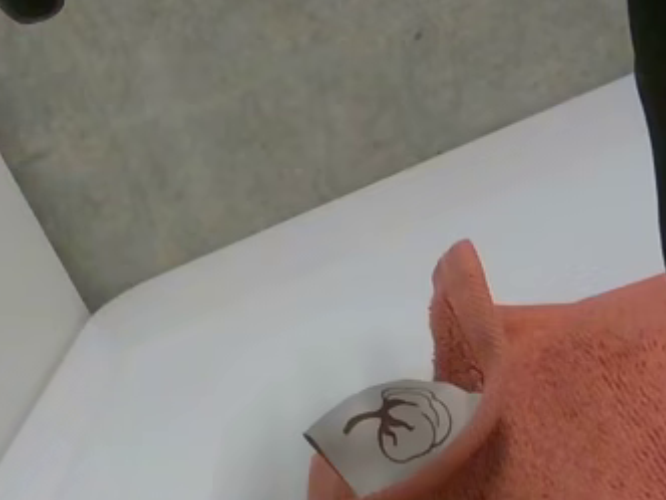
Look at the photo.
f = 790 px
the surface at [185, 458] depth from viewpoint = 0.379 m
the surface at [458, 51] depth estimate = 0.648 m
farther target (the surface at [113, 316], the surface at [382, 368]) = the surface at [113, 316]
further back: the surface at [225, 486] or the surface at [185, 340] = the surface at [185, 340]
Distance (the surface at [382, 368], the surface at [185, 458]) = 0.102 m
